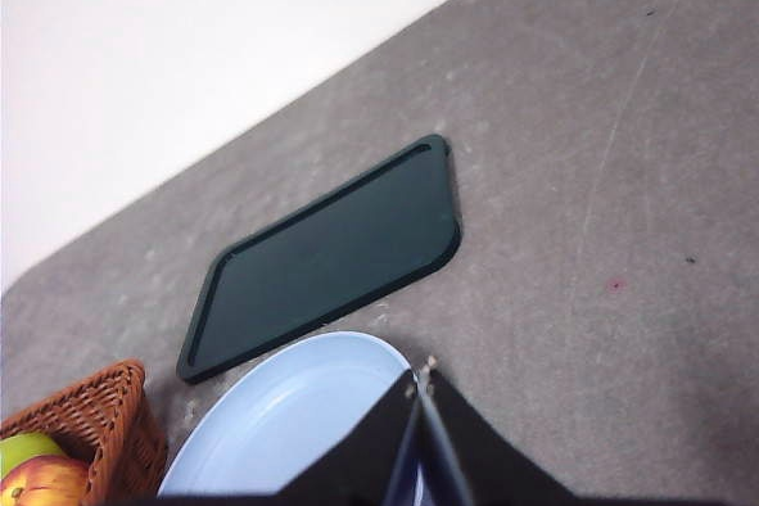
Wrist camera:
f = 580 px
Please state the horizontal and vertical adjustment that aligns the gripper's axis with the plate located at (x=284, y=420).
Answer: 9.0 cm to the left and 15.6 cm down
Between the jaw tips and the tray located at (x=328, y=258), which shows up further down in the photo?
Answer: the jaw tips
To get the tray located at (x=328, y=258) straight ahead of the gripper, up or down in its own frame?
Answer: down
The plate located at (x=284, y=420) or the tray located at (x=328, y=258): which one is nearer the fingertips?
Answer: the plate
